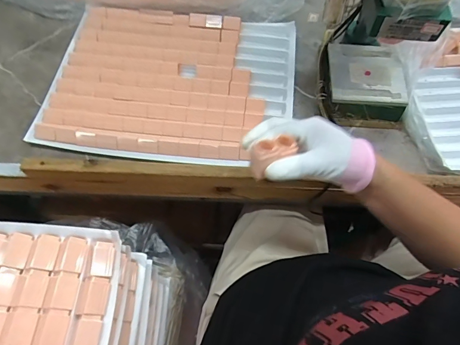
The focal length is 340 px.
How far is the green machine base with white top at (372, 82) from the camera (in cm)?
58.1
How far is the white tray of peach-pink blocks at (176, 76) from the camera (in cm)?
56.8
